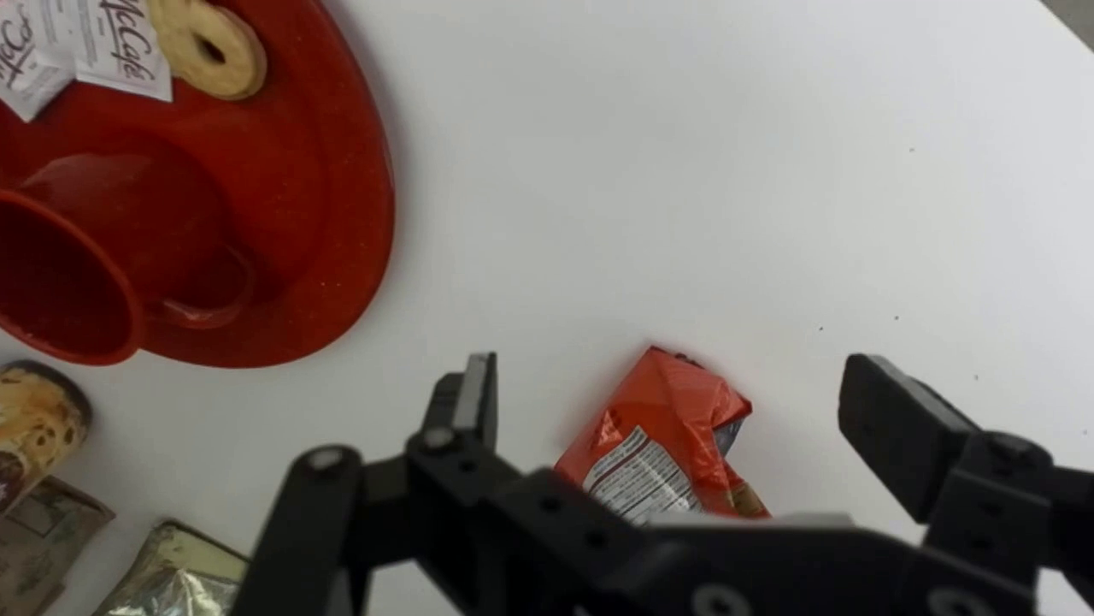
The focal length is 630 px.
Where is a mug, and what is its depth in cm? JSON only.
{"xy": [115, 215], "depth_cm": 26.2}
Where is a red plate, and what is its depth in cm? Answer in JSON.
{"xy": [291, 148], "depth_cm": 30.7}
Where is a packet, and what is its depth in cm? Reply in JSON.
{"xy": [644, 459], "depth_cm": 29.6}
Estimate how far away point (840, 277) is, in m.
0.292
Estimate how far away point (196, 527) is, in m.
0.513
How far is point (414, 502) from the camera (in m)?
0.111
